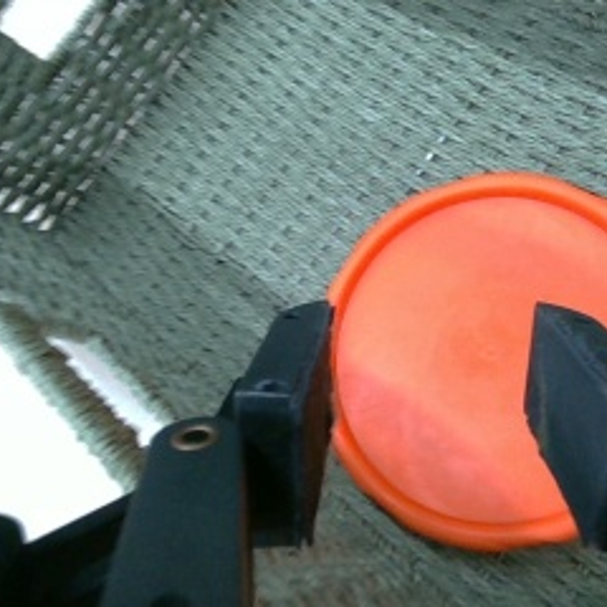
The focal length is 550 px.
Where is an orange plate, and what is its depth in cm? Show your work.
Location: (504, 241)
Opposite edges: (508, 174), (520, 543)
Size in pixels = sqrt((520 - 508)^2 + (543 - 174)^2) = 369 px
Physical size ≈ 14.3 cm
Distance from the camera = focal length * physical size / size in pixels = 550 * 14.3 / 369 = 21.3 cm
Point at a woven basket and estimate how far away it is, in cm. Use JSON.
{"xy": [140, 183], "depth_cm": 33.4}
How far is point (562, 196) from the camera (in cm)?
21.8
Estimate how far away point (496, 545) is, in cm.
20.1
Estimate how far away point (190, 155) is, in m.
0.327
